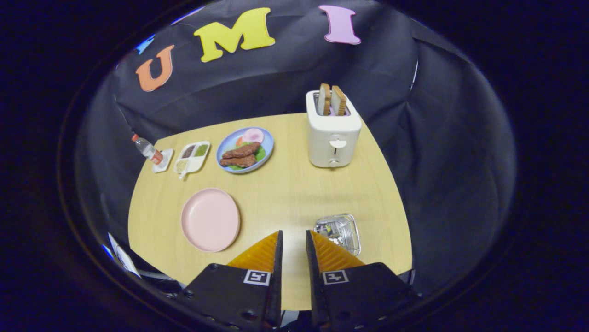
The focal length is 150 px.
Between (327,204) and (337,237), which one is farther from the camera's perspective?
(327,204)

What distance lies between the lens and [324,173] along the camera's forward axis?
0.434 metres

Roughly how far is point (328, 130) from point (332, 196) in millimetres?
198

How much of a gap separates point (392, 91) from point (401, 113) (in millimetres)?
168

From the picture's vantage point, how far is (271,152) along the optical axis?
496mm

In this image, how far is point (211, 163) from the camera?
18.66 inches

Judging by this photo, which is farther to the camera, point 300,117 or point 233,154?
point 300,117

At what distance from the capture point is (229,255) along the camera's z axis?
0.289 m

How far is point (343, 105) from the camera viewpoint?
33.4 cm

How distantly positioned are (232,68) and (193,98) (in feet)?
0.890

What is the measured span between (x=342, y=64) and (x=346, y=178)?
59.6 centimetres

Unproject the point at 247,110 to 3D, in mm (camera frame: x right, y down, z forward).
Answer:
(-260, -343, 673)

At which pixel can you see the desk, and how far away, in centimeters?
(294, 193), 39.9 centimeters

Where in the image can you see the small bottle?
(147, 149)

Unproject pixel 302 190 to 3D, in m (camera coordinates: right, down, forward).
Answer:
(0.010, 0.065, 0.404)

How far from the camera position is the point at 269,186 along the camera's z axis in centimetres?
41.5

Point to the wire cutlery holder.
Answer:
[339,232]

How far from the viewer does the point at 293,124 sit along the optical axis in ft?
1.897

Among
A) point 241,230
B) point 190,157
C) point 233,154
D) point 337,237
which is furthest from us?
point 190,157

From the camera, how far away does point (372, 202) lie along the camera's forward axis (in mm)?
362

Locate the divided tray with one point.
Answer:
(192, 157)

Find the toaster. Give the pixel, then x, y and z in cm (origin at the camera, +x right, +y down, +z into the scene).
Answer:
(333, 133), at (7.7, -9.0, 31.4)

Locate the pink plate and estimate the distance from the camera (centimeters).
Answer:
(210,219), 34.5 centimeters
